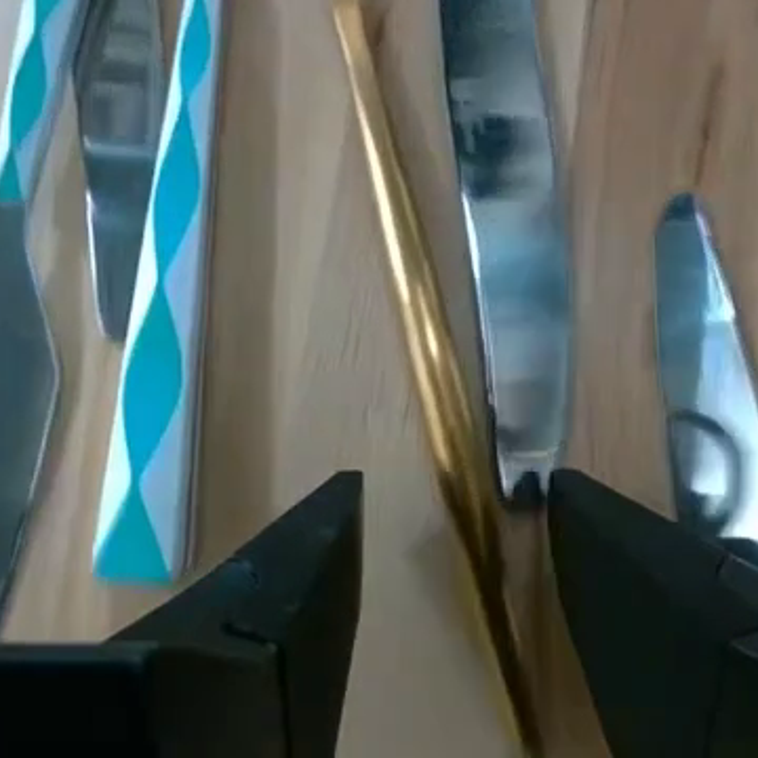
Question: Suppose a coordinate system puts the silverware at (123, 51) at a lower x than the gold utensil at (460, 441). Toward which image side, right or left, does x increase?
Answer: right

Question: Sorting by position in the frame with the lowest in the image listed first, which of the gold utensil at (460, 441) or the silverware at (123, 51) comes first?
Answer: the gold utensil

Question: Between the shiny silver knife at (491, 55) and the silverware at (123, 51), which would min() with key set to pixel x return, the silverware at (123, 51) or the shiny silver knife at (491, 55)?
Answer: the silverware

